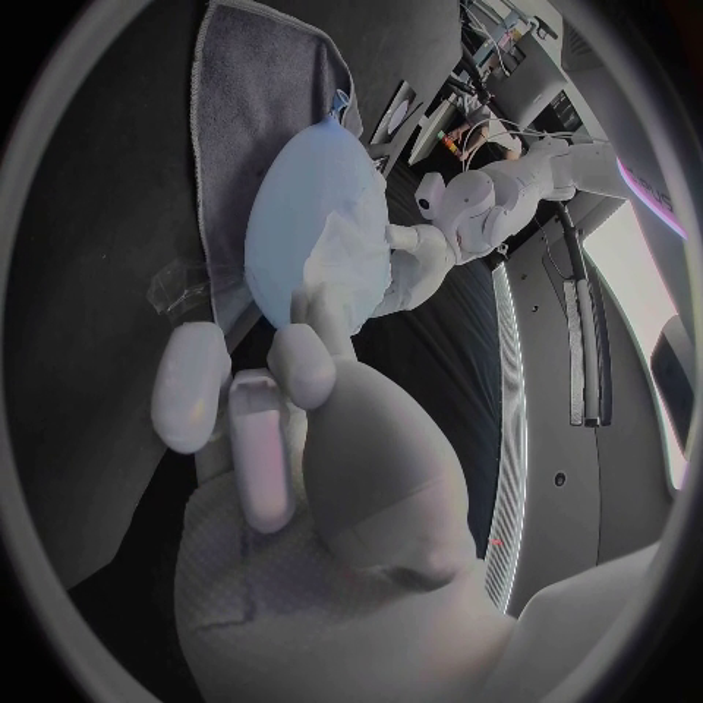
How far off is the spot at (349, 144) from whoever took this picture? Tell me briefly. Close to 12.9 cm.
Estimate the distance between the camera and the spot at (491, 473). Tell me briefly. I'd say 109.4 cm.
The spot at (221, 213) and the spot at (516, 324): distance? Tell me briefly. That's roughly 240.1 cm.
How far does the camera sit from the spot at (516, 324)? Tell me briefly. Close to 160.9 cm.
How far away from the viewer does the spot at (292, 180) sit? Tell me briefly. Roughly 12.6 cm from the viewpoint.
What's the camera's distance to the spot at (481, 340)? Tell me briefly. Its depth is about 152.1 cm.
